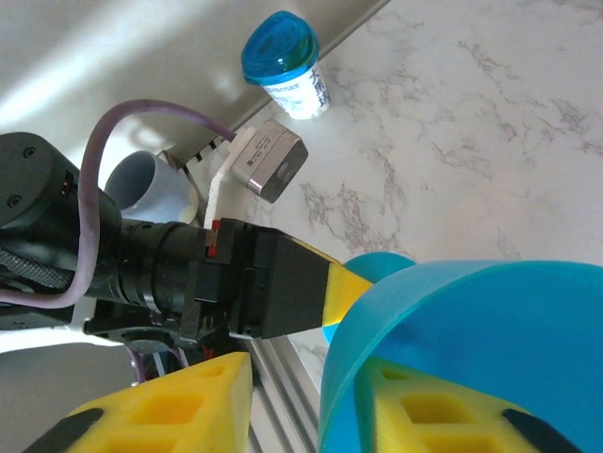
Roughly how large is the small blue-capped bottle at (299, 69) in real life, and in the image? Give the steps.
Actual size ≈ 12.1 cm
Opposite edges: (253, 32), (329, 94)
Size in pixels = √((329 − 253)² + (94 − 32)²) = 98 px
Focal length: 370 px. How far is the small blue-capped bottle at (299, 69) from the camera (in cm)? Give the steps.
Distance = focal length × actual size / size in pixels = 370 × 12.1 / 98 = 45.7 cm
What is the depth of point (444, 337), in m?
0.125
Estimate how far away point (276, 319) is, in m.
0.203
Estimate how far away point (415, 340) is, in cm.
12.8
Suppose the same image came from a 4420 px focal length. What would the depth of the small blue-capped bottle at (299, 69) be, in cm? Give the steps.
Distance = focal length × actual size / size in pixels = 4420 × 12.1 / 98 = 545.7 cm
